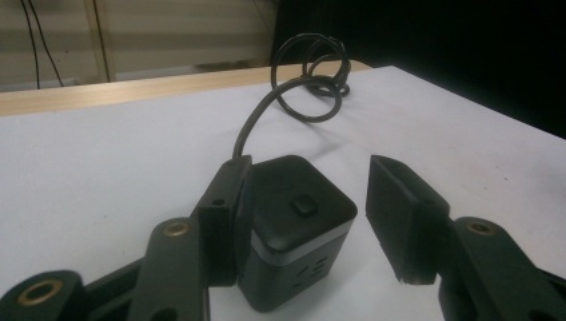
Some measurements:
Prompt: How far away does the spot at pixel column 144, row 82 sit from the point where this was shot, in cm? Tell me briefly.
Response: Maybe 39.5 cm.

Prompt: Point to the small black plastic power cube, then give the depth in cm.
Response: column 294, row 226, 13.8 cm

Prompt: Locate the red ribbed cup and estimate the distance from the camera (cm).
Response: I can't spot any red ribbed cup.

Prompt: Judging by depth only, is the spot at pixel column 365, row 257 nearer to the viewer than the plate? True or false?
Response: I can't see the plate here.

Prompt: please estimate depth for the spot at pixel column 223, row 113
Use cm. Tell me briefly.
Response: 32.5 cm.

